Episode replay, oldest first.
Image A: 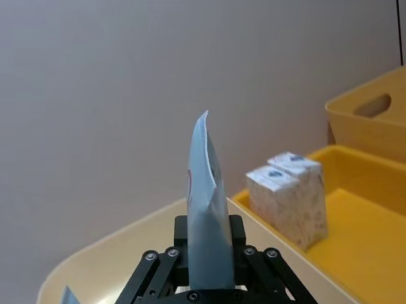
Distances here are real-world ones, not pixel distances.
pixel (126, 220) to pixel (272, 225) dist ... 0.187m
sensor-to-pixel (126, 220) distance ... 0.405m
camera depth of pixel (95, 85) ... 0.353m
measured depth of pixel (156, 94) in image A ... 0.381m
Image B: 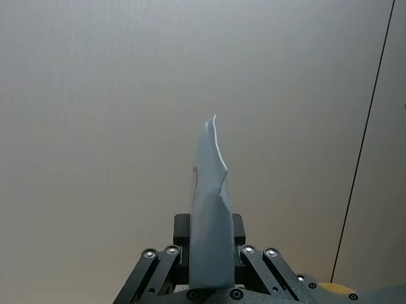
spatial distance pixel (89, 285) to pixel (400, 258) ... 0.677m
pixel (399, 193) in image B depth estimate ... 0.678m
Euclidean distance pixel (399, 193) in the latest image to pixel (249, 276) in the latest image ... 0.679m
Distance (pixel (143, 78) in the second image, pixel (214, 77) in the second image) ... 0.105m
